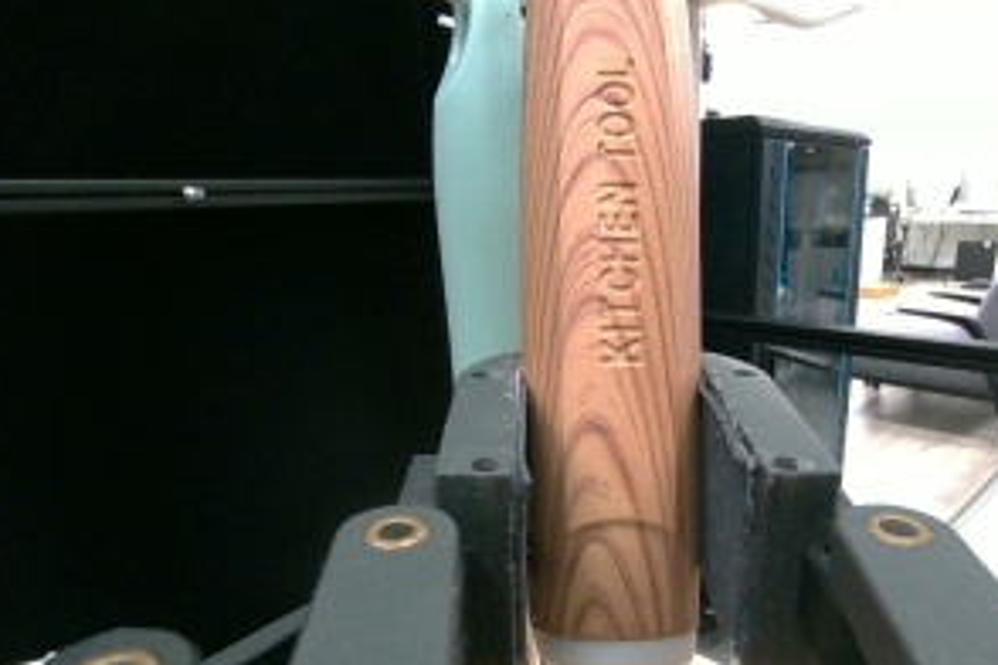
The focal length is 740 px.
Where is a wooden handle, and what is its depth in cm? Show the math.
Position in the image: (609, 117)
Endpoints: (524, 332), (697, 332)
Size in the image = 697 - 524 = 173 px
Actual size ≈ 2.3 cm
Depth = focal length * actual size / size in the image = 740 * 2.3 / 173 = 9.8 cm
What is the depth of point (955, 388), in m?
3.08
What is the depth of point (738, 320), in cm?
123.6
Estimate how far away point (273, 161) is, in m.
1.12
